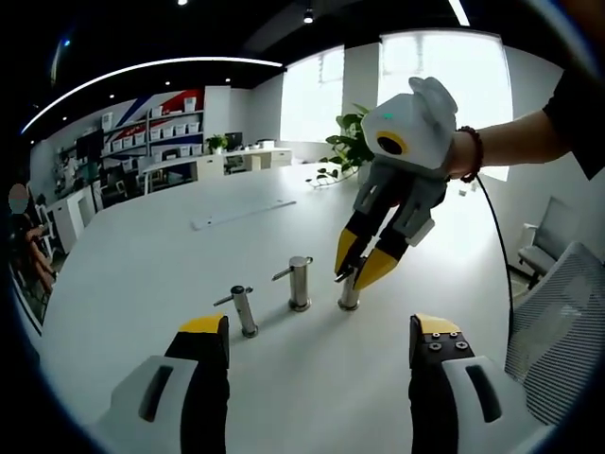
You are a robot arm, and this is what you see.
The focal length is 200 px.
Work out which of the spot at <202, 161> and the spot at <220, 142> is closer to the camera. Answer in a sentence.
Of the spot at <202, 161> and the spot at <220, 142>, the camera is closer to the spot at <202, 161>.
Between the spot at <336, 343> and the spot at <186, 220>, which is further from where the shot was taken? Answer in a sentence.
Between the spot at <336, 343> and the spot at <186, 220>, the one that lies farther from the camera is the spot at <186, 220>.
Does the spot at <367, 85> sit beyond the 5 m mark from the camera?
no
